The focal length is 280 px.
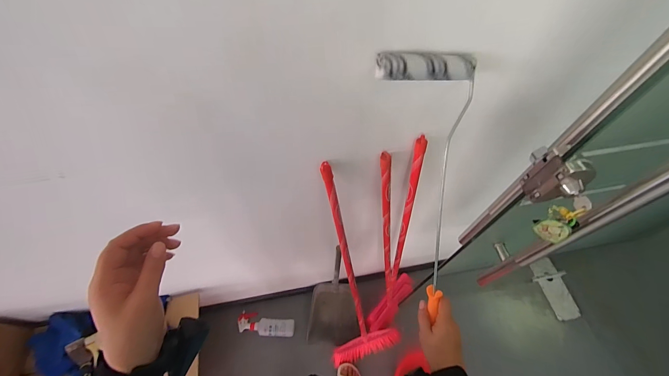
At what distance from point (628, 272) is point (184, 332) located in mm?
1847

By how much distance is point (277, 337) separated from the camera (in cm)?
139.4

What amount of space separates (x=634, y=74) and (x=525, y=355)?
169.0 centimetres

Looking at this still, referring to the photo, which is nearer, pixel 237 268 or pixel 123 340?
pixel 123 340

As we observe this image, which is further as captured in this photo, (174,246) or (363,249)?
(363,249)

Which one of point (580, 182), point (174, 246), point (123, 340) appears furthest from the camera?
point (580, 182)

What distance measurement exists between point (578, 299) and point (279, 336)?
162.4 cm

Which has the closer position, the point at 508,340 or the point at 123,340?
the point at 123,340

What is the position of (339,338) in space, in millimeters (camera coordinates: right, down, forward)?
(25, 756, 1427)

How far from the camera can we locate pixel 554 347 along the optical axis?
1467 millimetres

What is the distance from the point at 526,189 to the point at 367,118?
0.317 metres

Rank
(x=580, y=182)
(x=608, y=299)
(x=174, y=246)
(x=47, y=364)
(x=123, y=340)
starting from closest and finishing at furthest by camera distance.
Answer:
(x=123, y=340)
(x=174, y=246)
(x=580, y=182)
(x=47, y=364)
(x=608, y=299)

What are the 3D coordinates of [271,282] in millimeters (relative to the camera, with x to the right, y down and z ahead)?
(-283, 429, 1287)

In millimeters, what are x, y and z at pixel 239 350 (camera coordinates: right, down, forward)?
(-454, 776, 1355)

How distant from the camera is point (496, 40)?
0.558 m

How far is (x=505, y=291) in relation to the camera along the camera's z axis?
164.5cm

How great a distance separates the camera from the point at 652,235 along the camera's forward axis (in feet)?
3.821

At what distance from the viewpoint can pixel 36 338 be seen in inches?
43.10

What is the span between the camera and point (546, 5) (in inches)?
19.13

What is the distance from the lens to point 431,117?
57.0 cm

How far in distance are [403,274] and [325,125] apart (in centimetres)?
115.0

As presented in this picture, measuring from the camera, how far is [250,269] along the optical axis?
1147mm

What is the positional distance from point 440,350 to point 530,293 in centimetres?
143.5
